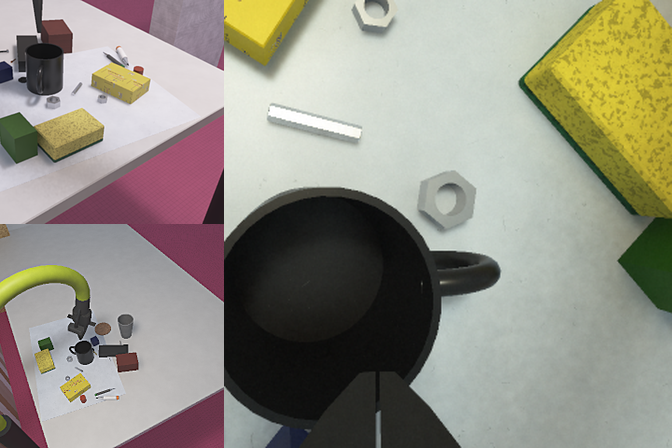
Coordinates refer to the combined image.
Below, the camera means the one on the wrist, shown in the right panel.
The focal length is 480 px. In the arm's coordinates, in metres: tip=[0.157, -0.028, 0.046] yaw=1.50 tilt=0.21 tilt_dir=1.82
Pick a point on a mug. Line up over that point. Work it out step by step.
Mug: at (326, 300)
Going straight down, the gripper lands at: (326, 283)
Gap right in the picture ≈ 0.000 m
Gap up in the picture ≈ -0.008 m
Picture right, in the arm's axes = (cos(yaw), sin(yaw)) = (cos(1.50), sin(1.50)) = (0.071, 0.997)
Picture up, in the arm's axes = (-sin(yaw), cos(yaw)) = (-0.997, 0.071)
Move = gap right * picture right + gap up * picture up = 0.000 * (0.071, 0.997) + (-0.008) * (-0.997, 0.071) = (0.008, -0.001) m
Goal = tip + move = (0.157, -0.028) + (0.008, -0.001) = (0.165, -0.029) m
Distance to move = sqrt(0.008^2 + (-0.001)^2) = 0.008 m
Already lined up (within 0.02 m)? 0.008 < 0.02, so yes
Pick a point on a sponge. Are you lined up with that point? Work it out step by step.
Sponge: at (638, 106)
Going straight down, the gripper lands at: (326, 283)
Gap right in the picture ≈ 0.154 m
Gap up in the picture ≈ 0.082 m
Picture right, in the arm's axes = (cos(yaw), sin(yaw)) = (cos(1.50), sin(1.50)) = (0.071, 0.997)
Picture up, in the arm's axes = (-sin(yaw), cos(yaw)) = (-0.997, 0.071)
Move = gap right * picture right + gap up * picture up = 0.154 * (0.071, 0.997) + 0.082 * (-0.997, 0.071) = (-0.071, 0.159) m
Goal = tip + move = (0.157, -0.028) + (-0.071, 0.159) = (0.086, 0.131) m
Distance to move = sqrt((-0.071)^2 + 0.159^2) = 0.174 m
Lined up (within 0.02 m)? 0.174 >= 0.02, so no
